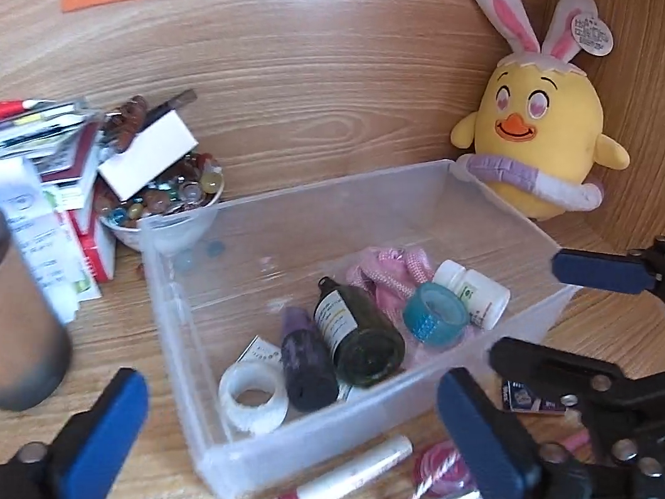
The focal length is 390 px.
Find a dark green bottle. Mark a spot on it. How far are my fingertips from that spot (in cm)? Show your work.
Where the fingertips would meet: at (293, 367), depth ≈ 13.1 cm
Dark green bottle: at (364, 341), depth ≈ 19.7 cm
Ahead = object depth - fingertip depth = 19.7 - 13.1 = 6.6 cm
Right of the fingertips ≈ 3.7 cm
Down from the fingertips ≈ 0.4 cm
Total distance = √(ahead² + right² + down²) = √(6.6² + 3.7² + 0.4²) = 7.6 cm
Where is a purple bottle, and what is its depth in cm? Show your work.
Pixel: (309, 370)
Edges: (282, 363), (329, 353)
Apparent size = √((329 - 282)² + (363 - 353)²) = 48 px
Actual size ≈ 2.5 cm
Distance = focal length × actual size / apparent size = 390 × 2.5 / 48 = 20.3 cm
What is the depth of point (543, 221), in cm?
37.2
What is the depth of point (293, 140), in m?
0.37
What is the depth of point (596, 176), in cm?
34.3
